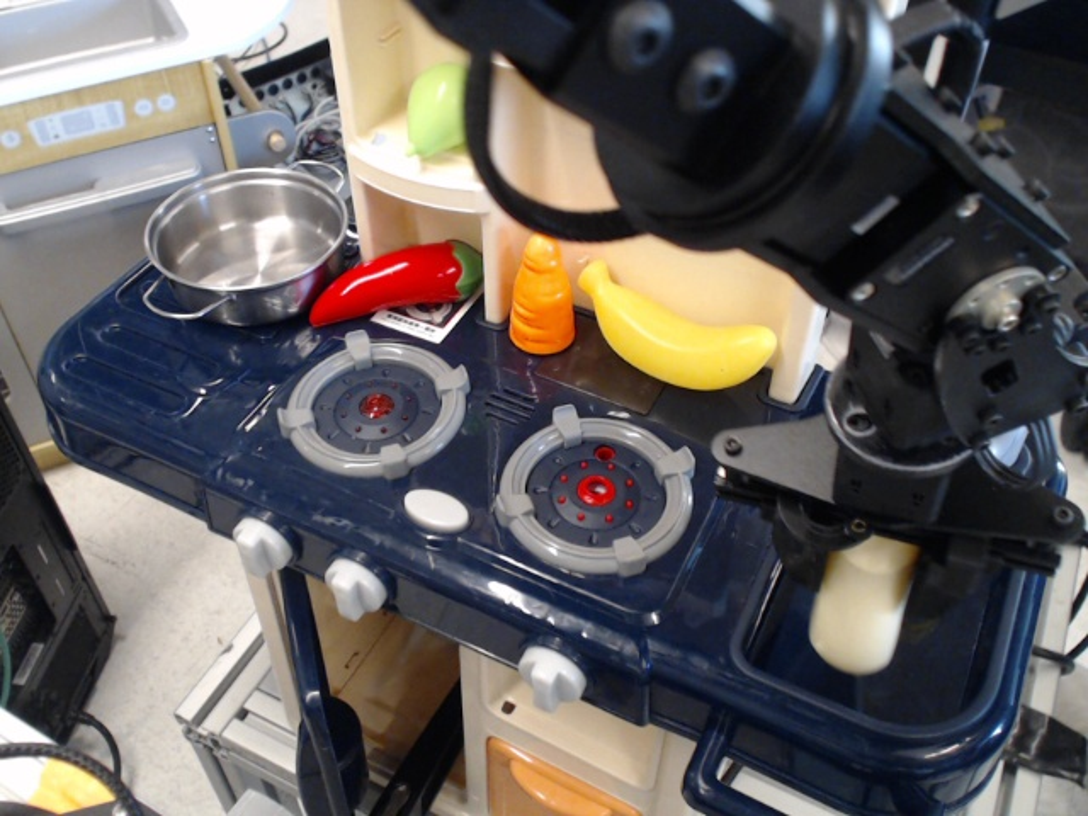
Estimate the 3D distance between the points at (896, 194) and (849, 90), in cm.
4.1
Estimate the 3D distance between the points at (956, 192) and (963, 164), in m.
0.006
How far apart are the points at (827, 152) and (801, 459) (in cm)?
17.7
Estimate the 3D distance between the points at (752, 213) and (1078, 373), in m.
0.123
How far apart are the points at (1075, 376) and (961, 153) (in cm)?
8.8
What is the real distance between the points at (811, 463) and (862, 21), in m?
0.183
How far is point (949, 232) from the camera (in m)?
0.178
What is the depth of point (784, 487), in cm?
30.5
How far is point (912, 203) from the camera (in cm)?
17.7
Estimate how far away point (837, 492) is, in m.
0.292
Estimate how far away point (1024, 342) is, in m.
0.208
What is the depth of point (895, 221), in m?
0.179
